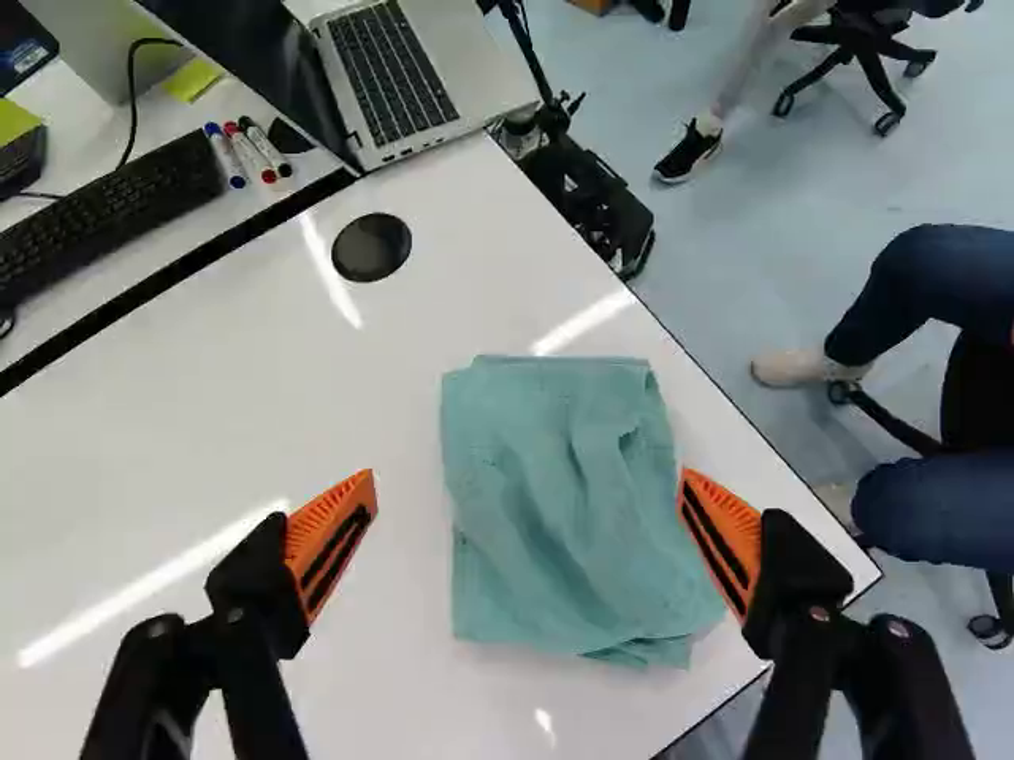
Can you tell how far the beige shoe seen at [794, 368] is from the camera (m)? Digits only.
1.050

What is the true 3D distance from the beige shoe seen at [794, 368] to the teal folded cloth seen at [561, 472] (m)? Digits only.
1.069

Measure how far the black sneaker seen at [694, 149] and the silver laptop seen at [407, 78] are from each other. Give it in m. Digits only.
1.190

